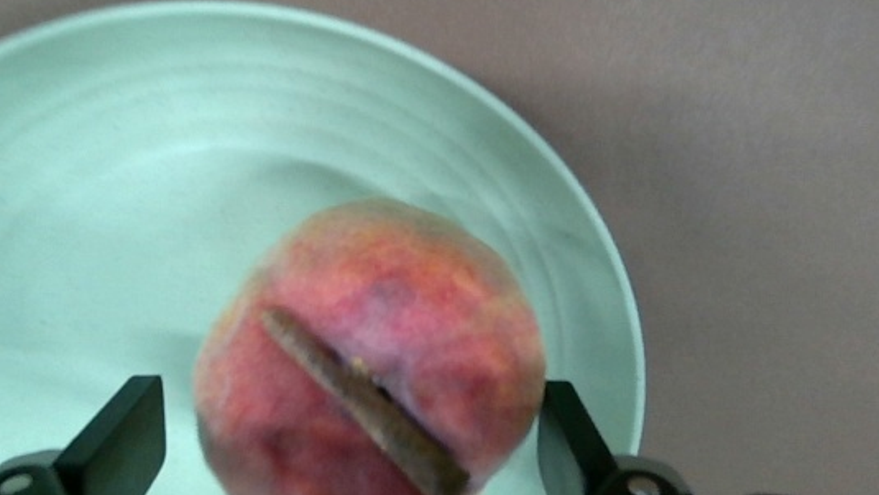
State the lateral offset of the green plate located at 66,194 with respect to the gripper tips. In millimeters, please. left 78 mm
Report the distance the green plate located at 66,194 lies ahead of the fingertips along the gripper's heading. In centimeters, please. 1.2 cm
